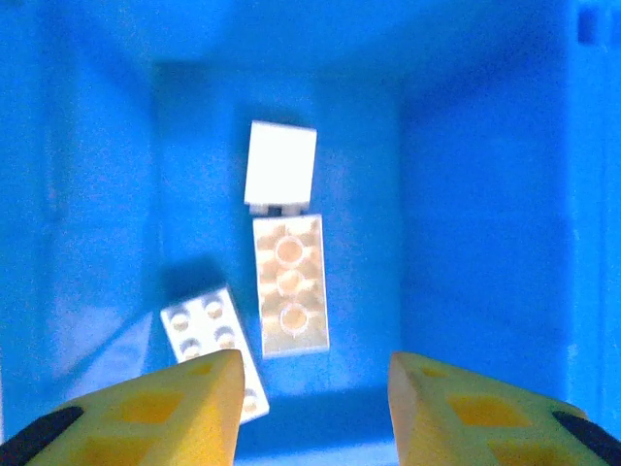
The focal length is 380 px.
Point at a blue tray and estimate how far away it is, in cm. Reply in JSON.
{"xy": [467, 118], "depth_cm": 14.8}
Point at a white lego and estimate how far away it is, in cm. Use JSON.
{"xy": [281, 155], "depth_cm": 18.1}
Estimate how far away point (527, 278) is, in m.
0.119
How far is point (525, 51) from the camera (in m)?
0.118
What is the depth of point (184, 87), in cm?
18.5
